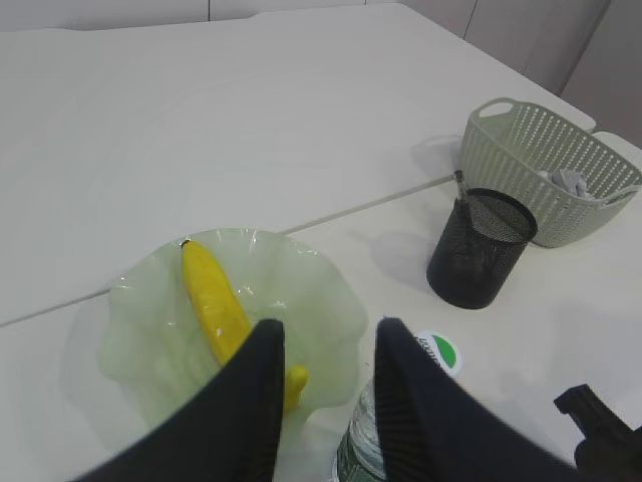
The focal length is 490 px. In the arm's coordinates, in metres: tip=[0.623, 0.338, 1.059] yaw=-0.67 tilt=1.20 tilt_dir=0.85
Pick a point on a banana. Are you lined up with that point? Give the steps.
Banana: pixel (222, 316)
Where the gripper would land if it went straight down: below the picture
Gap right in the picture ≈ -0.054 m
Gap up in the picture ≈ 0.194 m
Picture right, in the arm's axes = (cos(yaw), sin(yaw)) = (cos(-0.67), sin(-0.67)) = (0.784, -0.621)
Picture up, in the arm's axes = (-sin(yaw), cos(yaw)) = (0.621, 0.784)
Move = gap right · picture right + gap up · picture up = -0.054 · (0.784, -0.621) + 0.194 · (0.621, 0.784) = (0.078, 0.186) m
Target = tip + move = (0.623, 0.338) + (0.078, 0.186) = (0.701, 0.524) m
Distance to move = √(0.078² + 0.186²) = 0.202 m
Lined up (within 0.02 m)? 0.202 ≥ 0.02, so no
